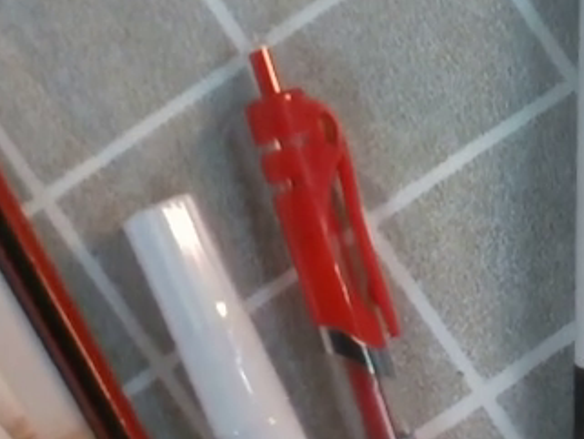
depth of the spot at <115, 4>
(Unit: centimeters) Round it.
It's roughly 21 cm from the lens.
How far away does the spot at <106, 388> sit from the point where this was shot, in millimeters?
I'd estimate 208 mm.
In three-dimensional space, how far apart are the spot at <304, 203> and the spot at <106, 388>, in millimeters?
I get 51 mm.
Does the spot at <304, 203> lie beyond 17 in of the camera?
Nope.
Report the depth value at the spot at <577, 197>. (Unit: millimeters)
About 200 mm.
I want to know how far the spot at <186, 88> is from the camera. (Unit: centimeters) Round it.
The spot at <186, 88> sits about 21 cm away.
